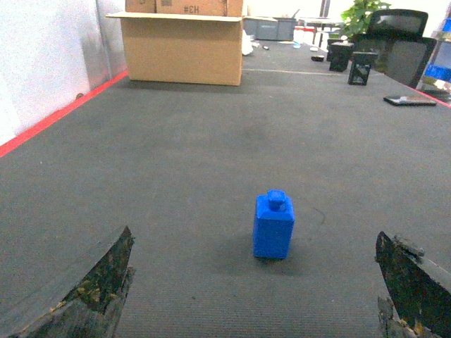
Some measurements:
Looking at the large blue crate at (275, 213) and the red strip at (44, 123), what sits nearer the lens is the large blue crate.
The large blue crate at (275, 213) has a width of 4.7 cm.
